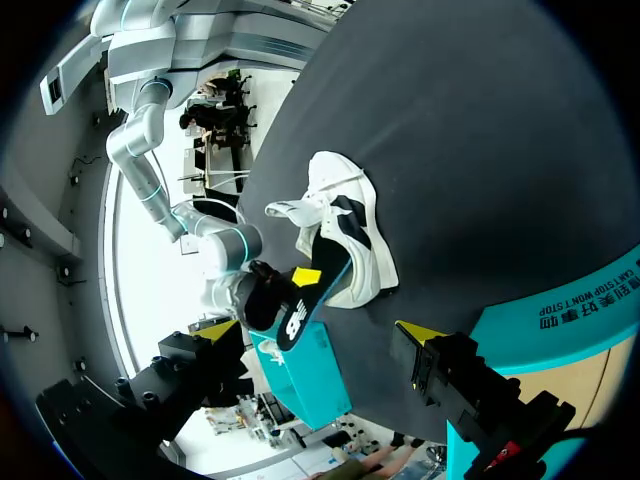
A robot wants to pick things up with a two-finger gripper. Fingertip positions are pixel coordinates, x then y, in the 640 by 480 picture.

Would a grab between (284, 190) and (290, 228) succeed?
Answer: Yes

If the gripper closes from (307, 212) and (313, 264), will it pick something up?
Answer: No

